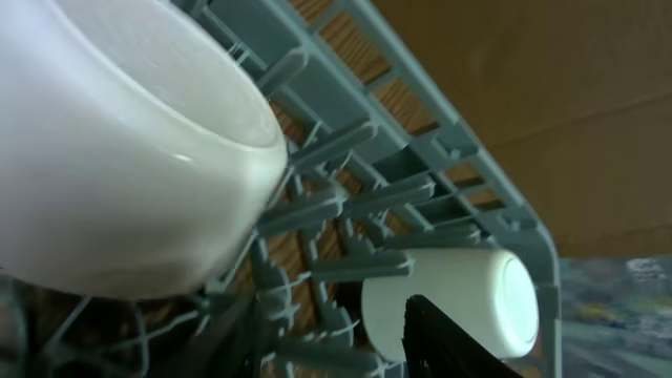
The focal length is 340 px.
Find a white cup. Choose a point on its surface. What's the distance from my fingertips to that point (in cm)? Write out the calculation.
Where the fingertips would meet: at (332, 313), depth ~ 9.5 cm
White cup: at (461, 299), depth ~ 18.9 cm
Forward = object depth - fingertip depth = 18.9 - 9.5 = 9.4 cm
Right of the fingertips ~ 7.2 cm
Down from the fingertips ~ 2.7 cm
Total distance = sqrt(forward**2 + right**2 + down**2) = sqrt(9.4**2 + 7.2**2 + 2.7**2) = 12.1 cm
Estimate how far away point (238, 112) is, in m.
0.13
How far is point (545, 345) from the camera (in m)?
0.25
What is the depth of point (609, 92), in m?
0.31
